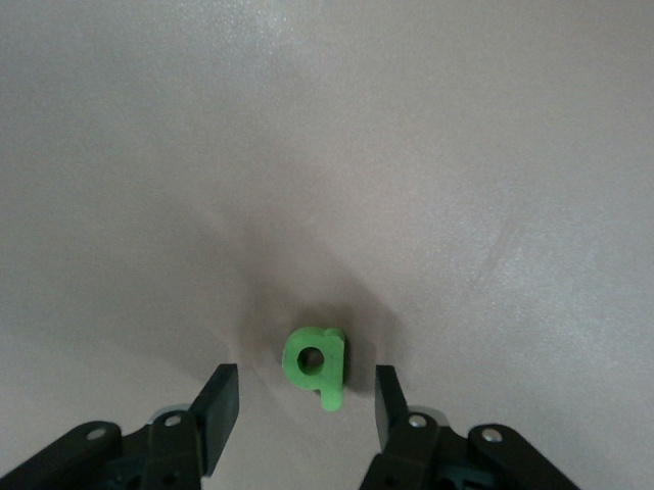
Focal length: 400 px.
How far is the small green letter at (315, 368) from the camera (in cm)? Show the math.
Physical size ≈ 2.3 cm
Opposite edges: (282, 367), (342, 369)
Size in pixels = √((342 − 282)² + (369 − 367)²) = 60 px
Distance = focal length × physical size ÷ size in pixels = 400 × 2.3 ÷ 60 = 15.3 cm
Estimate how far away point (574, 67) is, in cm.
13.6
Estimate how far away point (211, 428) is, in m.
0.123
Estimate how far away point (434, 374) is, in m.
0.158
